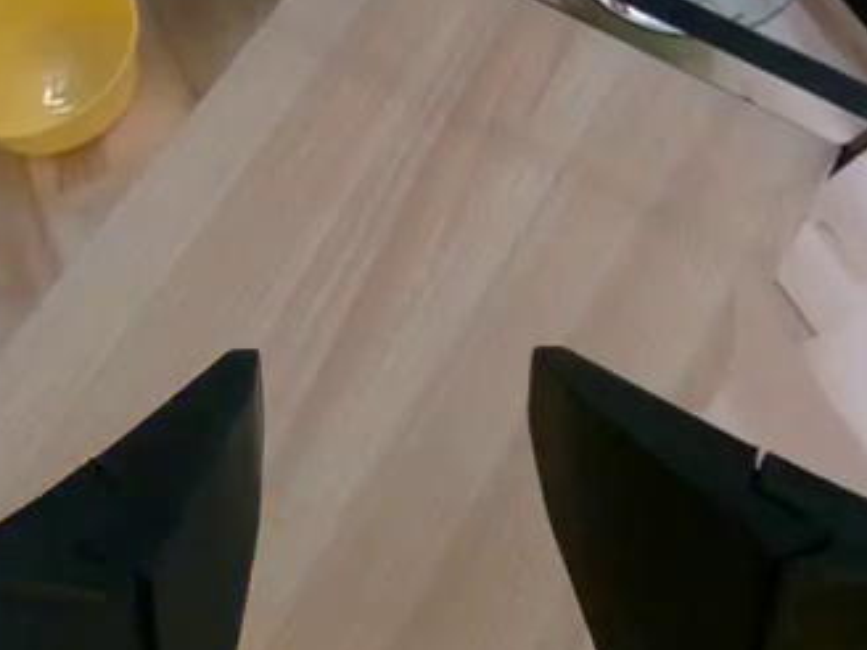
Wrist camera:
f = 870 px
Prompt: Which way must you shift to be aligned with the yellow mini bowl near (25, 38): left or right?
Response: left

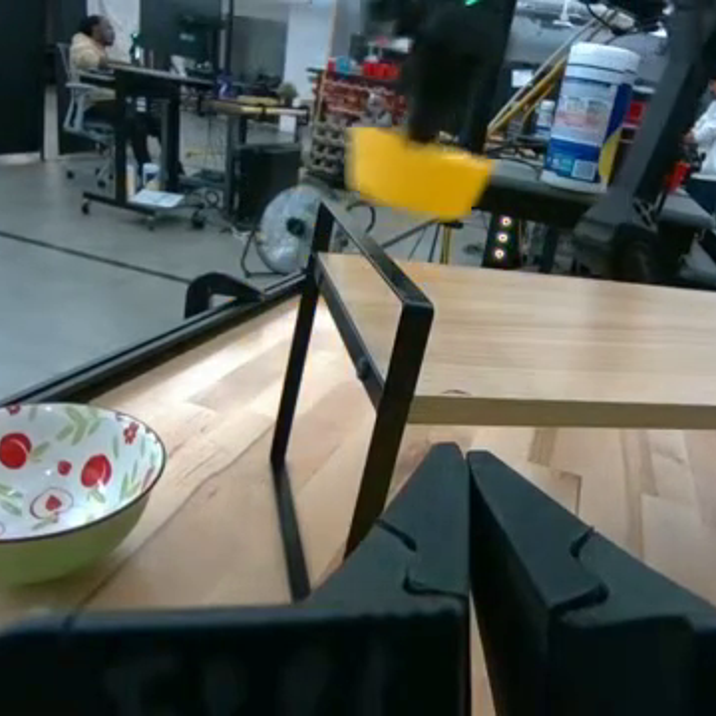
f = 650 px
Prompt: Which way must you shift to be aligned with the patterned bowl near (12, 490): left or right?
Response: left

